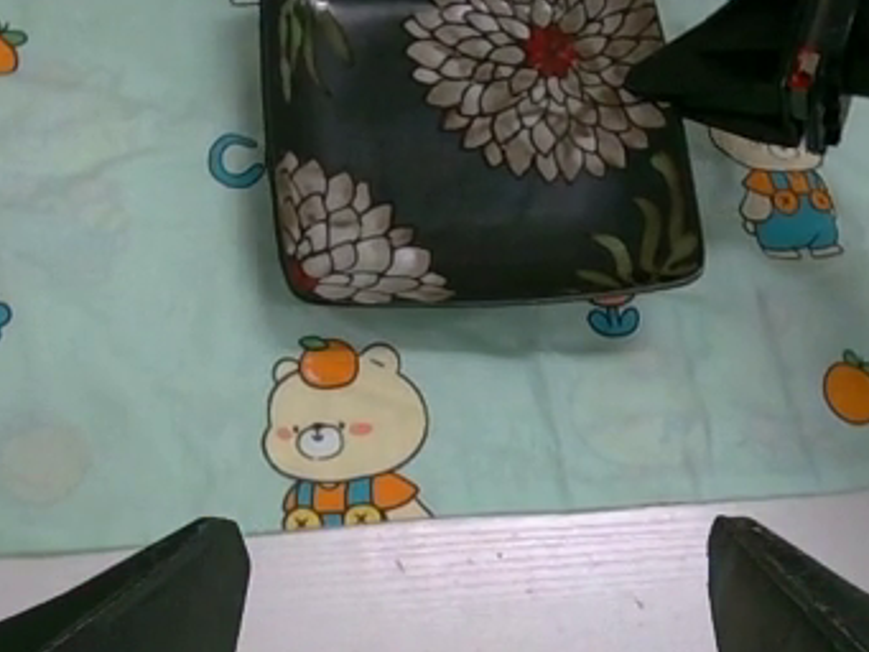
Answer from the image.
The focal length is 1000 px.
To line up with the printed bear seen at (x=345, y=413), should the gripper sidestep left or right? Answer: Left
For a robot that picked up the placemat seen at (x=80, y=362), which way would it carry it to reach the printed bear, left or right in the frame? Answer: Right
